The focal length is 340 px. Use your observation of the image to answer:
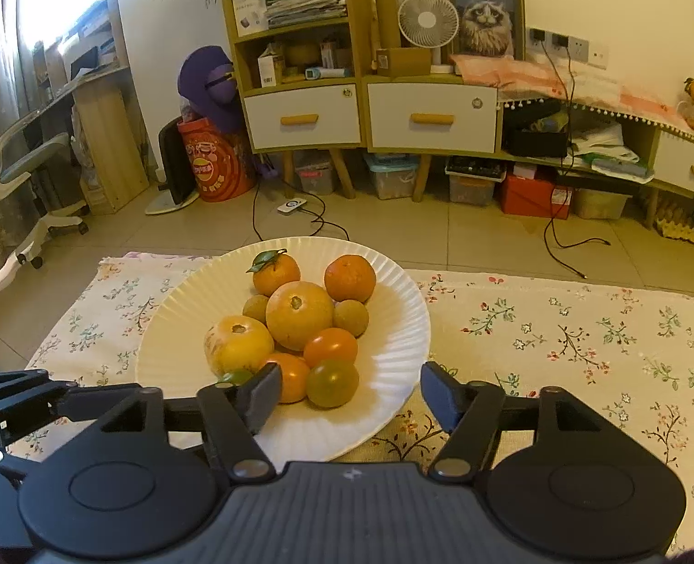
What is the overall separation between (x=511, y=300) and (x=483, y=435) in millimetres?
232

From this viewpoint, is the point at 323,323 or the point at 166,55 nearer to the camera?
the point at 323,323

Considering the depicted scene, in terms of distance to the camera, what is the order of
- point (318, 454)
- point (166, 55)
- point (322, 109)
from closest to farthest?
point (318, 454)
point (322, 109)
point (166, 55)

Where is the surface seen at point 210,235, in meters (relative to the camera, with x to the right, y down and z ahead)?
(-0.452, -0.154, 1.061)

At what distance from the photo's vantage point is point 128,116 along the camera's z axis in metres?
1.381

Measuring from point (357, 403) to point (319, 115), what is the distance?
3.033ft

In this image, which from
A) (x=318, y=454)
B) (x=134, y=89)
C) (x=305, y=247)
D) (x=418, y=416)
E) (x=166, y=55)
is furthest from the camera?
(x=134, y=89)

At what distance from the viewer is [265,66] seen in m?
0.868

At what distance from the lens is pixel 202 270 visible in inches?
11.05

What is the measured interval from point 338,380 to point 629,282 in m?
0.915

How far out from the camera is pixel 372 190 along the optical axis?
1126mm

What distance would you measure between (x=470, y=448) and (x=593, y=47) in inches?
52.99

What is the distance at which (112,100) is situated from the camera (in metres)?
1.208

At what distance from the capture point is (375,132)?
36.23 inches

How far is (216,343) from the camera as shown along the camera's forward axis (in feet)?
0.700

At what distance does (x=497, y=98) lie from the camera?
29.67 inches

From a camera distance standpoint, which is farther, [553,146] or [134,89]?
[134,89]

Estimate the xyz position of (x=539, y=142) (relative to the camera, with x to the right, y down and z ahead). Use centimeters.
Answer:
(53.2, -39.0, 78.0)

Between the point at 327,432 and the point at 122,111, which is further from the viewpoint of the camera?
the point at 122,111

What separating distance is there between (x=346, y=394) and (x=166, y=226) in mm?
1245

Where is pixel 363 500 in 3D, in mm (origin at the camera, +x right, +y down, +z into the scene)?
(3, 35, 47)

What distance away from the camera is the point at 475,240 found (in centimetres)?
88.3

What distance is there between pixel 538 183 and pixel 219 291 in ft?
3.125
